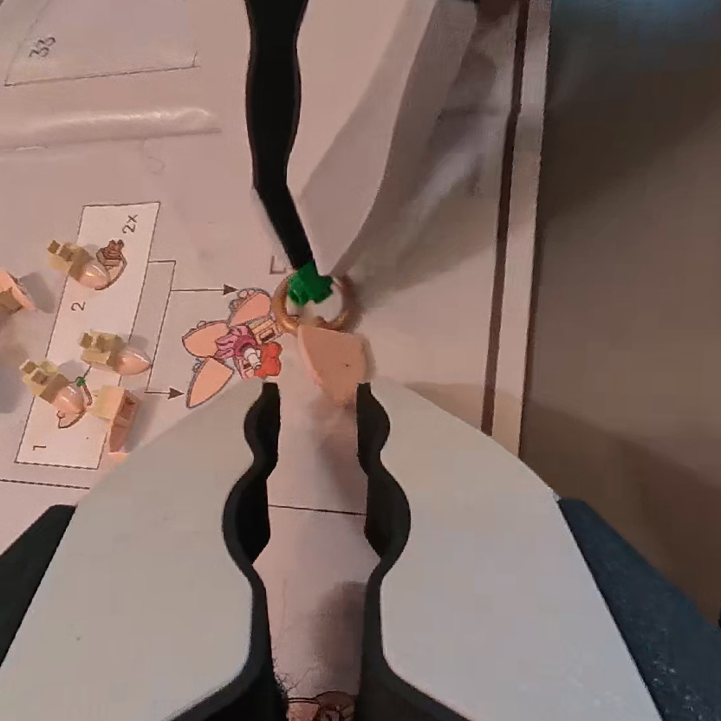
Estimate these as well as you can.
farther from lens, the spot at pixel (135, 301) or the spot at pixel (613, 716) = The spot at pixel (135, 301).
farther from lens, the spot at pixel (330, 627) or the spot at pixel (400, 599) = The spot at pixel (330, 627).
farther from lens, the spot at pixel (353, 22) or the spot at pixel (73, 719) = The spot at pixel (353, 22).
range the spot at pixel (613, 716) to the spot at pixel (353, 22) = 10 centimeters.
